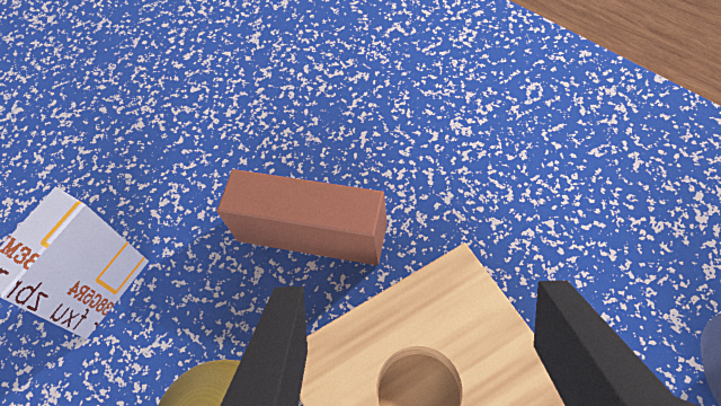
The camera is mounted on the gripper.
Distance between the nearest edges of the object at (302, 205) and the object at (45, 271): 3.8 centimetres
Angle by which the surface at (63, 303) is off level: 90 degrees
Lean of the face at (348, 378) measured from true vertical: 90 degrees
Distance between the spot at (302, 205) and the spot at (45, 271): 8.8 centimetres
